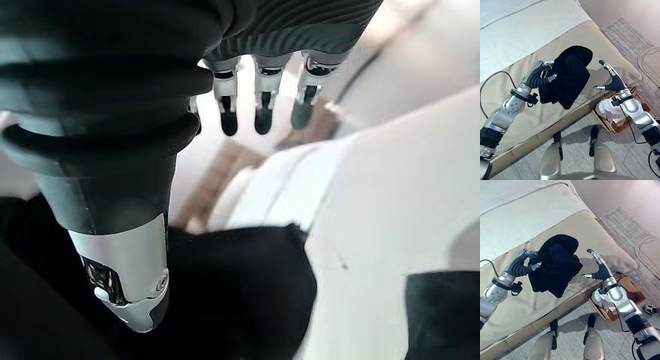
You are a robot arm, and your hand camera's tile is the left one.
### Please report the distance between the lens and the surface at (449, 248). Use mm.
Approx. 321 millimetres

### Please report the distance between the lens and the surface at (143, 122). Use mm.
Approx. 55 millimetres

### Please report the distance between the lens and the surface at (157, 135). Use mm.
Approx. 60 millimetres

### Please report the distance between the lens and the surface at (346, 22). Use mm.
Approx. 88 millimetres

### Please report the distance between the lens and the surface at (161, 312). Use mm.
Approx. 92 millimetres

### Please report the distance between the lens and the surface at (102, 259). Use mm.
Approx. 72 millimetres

